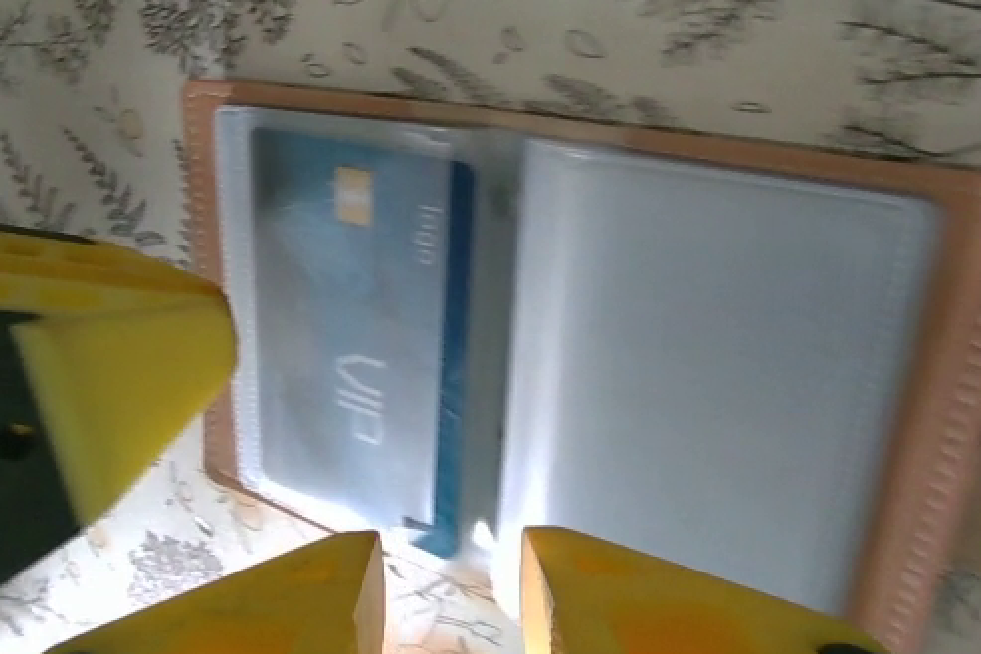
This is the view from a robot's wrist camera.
Say how far the tool tip is from the card holder located at 745,384. I need it in cm.
Answer:
5.9 cm
lateral delta fingertips to the blue-teal credit card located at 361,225
I need it in cm.
Answer:
1.7 cm left
Distance of the blue-teal credit card from the lens (cm)?
Answer:
15.2 cm
